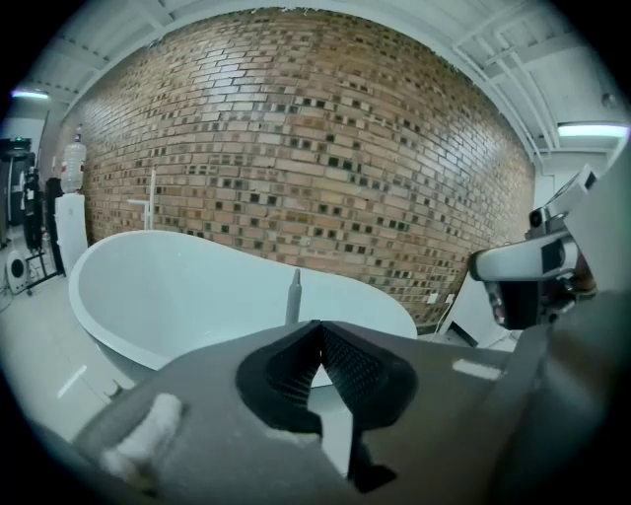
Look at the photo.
Please tell me whether the brick wall @ 325,148 or pixel 408,244 is farther from the camera. Answer in JSON.

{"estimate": "pixel 408,244"}

In the actual world, pixel 271,272 is how far from the brick wall @ 325,148, in cm? No need to be exact. Answer in JSON.

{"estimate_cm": 68}

What distance separates pixel 222,269 from the camera, in cm? No need to be exact. Answer in JSON.

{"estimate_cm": 67}

